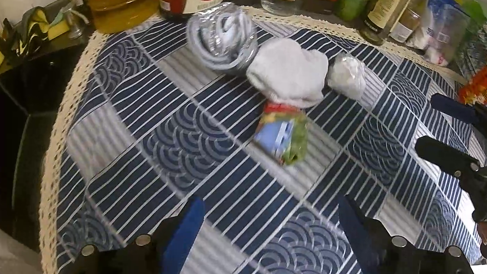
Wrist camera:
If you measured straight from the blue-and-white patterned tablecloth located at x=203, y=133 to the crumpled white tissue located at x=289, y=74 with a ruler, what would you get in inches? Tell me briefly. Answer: My estimate is 3.9 inches.
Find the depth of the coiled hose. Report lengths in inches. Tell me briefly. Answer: It's about 6.1 inches away.
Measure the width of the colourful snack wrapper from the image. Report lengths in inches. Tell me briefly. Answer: 1.9 inches or so.
